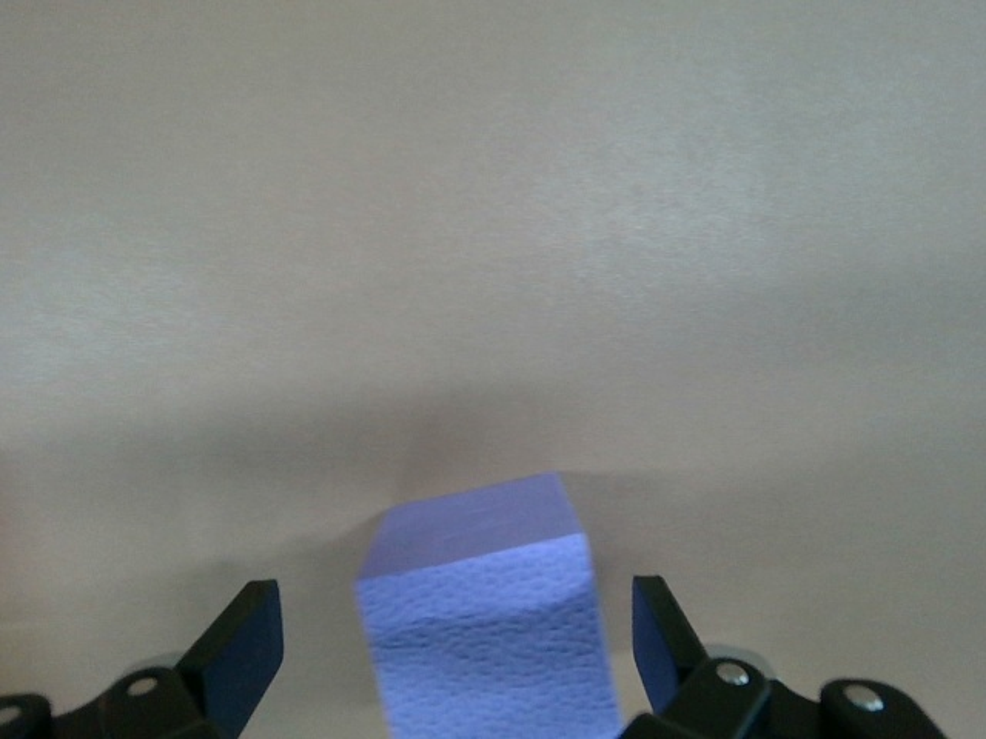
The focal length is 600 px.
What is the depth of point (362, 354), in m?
0.203
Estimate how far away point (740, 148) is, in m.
0.200
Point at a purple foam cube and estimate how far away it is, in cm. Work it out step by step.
Position in the image: (478, 584)
Endpoints: (369, 645), (597, 602)
Size in the image = √((597 − 369)² + (645 − 602)²) = 232 px
True size ≈ 5.8 cm
Distance = focal length × true size ÷ size in the image = 600 × 5.8 ÷ 232 = 15.0 cm
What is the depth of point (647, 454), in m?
0.208
